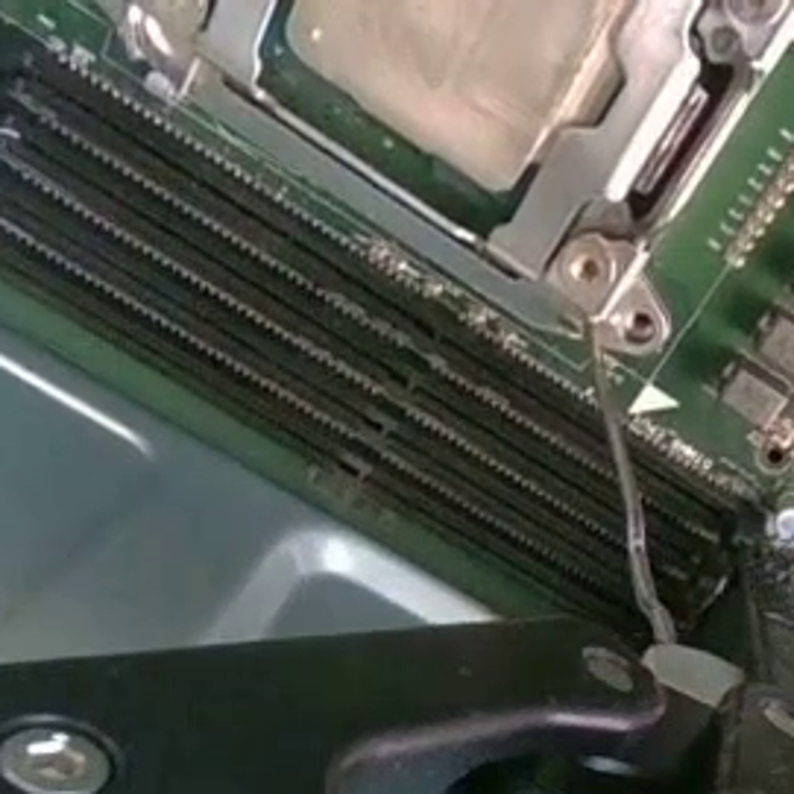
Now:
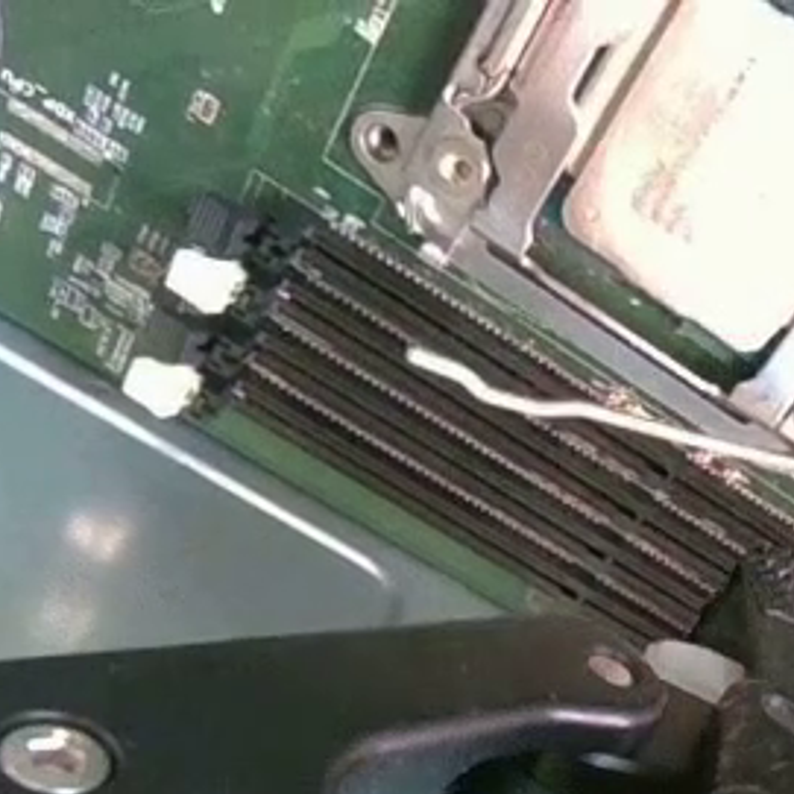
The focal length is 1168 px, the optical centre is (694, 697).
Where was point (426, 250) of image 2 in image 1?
[153, 81]
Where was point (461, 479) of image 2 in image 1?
[223, 342]
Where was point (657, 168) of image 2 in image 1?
out of view
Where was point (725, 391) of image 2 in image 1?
[482, 237]
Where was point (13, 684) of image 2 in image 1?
on the gripper
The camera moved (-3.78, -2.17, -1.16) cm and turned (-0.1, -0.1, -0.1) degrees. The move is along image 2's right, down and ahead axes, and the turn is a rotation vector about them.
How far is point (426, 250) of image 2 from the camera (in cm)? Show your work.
In image 1: (153, 81)
Lens distortion: too large to triangulate
Estimated depth ≈ 18.4 cm
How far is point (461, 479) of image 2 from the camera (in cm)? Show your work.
In image 1: (223, 342)
Lens distortion: small
Corrected for the turn = (223, 342) rotated by (0.1, 0.1, 0.1) degrees = (226, 339)
Parallax in x = 226 − 461 = -235 px
Pixels from centre = 226 − 694 = -468 px
Depth = (focal length × move right − pixels from centre × move ahead) ÷ parallax = (1168 × (-3.78) − (-468) × (-1.16)) ÷ (-235) = (-4415.04 − 542.88) ÷ (-235) = -4957.92 ÷ (-235) = 21.1 cm
